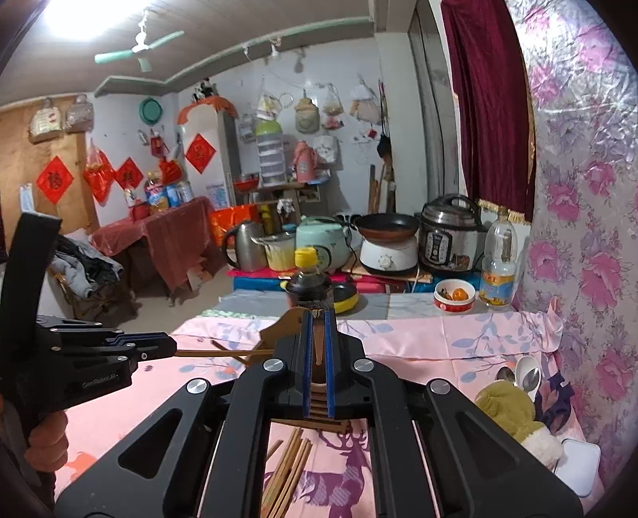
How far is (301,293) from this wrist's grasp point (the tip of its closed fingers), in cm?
23.6

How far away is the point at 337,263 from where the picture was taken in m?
0.959

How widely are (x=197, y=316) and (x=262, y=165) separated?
1.708m

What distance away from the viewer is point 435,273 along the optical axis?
841 millimetres

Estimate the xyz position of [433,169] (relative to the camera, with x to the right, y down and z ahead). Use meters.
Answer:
(1.017, -0.766, 1.937)

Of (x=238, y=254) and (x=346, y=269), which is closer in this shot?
(x=346, y=269)

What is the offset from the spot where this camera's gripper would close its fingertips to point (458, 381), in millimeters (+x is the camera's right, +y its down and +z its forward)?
(260, 202, 232)

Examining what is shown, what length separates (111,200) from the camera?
5.896ft

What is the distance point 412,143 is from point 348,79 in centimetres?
89.2

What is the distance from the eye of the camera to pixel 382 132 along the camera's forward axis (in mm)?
2055

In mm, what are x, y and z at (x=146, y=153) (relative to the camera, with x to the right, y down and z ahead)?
(-2036, -1194, 2174)

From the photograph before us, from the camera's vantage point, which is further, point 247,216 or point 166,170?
point 166,170

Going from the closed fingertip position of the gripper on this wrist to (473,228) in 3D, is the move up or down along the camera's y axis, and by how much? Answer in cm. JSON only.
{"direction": "up", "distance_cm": 13.1}

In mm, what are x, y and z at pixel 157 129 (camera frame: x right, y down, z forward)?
(-2005, -1554, 2244)

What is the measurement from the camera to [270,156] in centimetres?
204.8

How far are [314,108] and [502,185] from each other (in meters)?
2.000

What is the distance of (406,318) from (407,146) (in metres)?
1.815

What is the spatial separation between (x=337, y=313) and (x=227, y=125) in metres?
2.371

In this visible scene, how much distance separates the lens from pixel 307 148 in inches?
77.69

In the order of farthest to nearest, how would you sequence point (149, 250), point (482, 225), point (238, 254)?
point (149, 250)
point (238, 254)
point (482, 225)

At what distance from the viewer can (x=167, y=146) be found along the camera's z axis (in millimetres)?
2435

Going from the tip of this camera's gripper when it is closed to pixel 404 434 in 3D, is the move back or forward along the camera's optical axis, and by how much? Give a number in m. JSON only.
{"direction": "back", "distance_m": 0.083}

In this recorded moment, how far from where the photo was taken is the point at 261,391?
0.209 feet

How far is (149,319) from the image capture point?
158.4cm

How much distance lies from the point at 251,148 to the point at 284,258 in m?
1.880

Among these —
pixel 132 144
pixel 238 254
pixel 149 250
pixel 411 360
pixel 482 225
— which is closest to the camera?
pixel 411 360

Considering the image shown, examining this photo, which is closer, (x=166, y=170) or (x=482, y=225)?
(x=482, y=225)
